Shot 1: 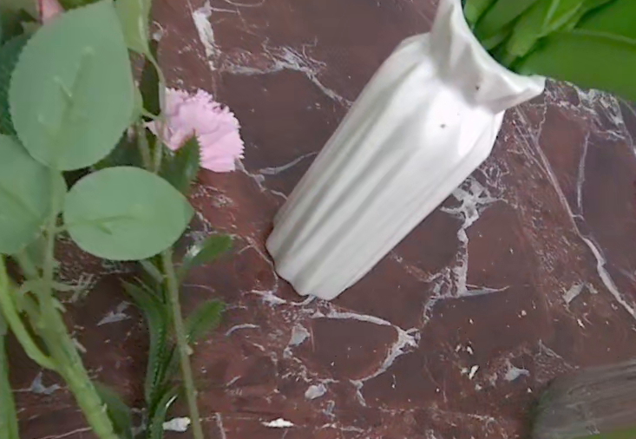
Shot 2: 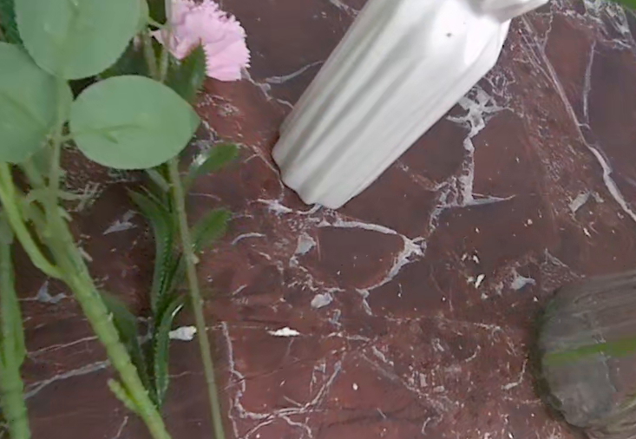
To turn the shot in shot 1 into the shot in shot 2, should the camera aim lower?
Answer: Yes.
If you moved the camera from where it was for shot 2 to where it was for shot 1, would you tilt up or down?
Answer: Up.
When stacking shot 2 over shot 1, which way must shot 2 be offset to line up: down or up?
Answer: Down.
